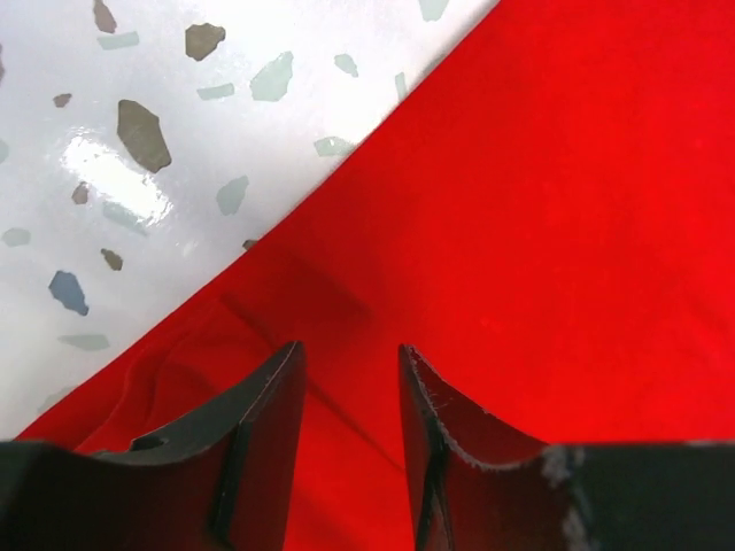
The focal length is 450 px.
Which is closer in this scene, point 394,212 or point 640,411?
point 394,212

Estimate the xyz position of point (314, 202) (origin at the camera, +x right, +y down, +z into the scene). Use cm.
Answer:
(-2.0, -2.5, 14.9)

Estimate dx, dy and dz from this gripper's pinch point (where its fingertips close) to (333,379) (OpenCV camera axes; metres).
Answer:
(-0.008, 0.014, 0.025)

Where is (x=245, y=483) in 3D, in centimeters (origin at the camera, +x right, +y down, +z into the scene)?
(-2.2, 3.5, 7.7)

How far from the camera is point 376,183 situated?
0.15 m

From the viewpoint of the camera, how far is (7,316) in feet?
0.46

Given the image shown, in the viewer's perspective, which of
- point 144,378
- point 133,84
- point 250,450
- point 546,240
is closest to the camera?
point 250,450

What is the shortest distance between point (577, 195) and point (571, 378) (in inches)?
3.27

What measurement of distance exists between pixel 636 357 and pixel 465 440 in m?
0.17

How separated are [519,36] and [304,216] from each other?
92 millimetres

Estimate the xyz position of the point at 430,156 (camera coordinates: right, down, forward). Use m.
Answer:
(0.019, -0.042, 0.152)

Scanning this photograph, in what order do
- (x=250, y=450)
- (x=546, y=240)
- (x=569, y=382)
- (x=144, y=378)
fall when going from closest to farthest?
(x=250, y=450) → (x=144, y=378) → (x=546, y=240) → (x=569, y=382)

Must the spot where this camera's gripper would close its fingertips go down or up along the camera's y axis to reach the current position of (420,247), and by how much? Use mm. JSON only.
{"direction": "up", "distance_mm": 36}

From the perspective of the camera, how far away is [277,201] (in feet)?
0.48

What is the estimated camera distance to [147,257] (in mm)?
144

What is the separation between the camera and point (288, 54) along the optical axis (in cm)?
13.3

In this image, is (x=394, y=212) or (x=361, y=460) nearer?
(x=394, y=212)

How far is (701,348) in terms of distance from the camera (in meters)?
0.21

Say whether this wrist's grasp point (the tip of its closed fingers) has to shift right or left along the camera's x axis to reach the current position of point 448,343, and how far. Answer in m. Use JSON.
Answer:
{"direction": "right", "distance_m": 0.038}

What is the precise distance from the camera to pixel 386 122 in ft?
0.48

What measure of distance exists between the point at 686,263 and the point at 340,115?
0.16m

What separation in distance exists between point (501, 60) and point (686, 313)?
144 millimetres

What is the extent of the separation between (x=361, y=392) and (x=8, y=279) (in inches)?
4.88

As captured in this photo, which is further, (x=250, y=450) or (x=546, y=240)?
(x=546, y=240)

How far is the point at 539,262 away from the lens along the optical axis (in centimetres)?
17.5

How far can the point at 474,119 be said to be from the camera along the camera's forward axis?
0.15 m

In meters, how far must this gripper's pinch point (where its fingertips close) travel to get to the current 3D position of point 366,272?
0.03
